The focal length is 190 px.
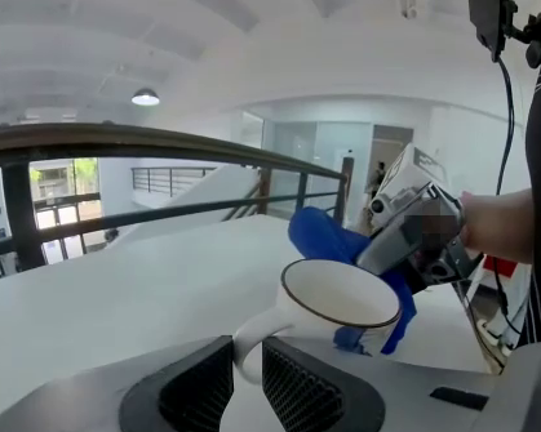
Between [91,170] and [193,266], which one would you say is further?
[91,170]

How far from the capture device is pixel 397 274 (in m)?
0.17

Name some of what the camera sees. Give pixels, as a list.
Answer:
- cup (338, 294)

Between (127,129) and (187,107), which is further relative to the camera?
(187,107)

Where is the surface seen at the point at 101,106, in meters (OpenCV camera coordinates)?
(-4.272, -3.088, 3.782)

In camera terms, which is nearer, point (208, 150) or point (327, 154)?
point (208, 150)

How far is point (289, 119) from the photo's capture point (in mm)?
4715

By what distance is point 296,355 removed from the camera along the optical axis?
76mm

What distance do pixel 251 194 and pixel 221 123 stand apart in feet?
6.02

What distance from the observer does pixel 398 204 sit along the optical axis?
21.8 cm

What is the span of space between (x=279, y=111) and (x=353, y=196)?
259.8 centimetres

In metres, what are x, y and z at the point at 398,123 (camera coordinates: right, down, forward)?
(2.660, -1.970, 3.661)

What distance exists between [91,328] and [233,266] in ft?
0.77

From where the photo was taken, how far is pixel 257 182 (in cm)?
324.5

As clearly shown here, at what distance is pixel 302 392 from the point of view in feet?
0.20

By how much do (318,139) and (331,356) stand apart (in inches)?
201.48

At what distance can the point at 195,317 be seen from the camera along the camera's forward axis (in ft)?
0.63

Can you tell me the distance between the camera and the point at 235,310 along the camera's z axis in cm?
21.8
